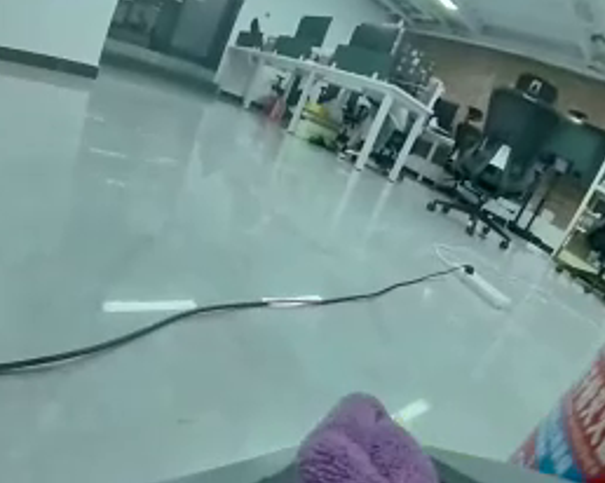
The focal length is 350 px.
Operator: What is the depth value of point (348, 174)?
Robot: 2.44 m
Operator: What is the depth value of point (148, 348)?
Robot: 0.41 m
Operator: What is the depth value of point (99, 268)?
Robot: 0.52 m
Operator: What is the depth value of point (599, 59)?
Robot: 3.34 m
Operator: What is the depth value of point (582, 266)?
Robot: 2.83 m
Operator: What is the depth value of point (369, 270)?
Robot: 0.89 m
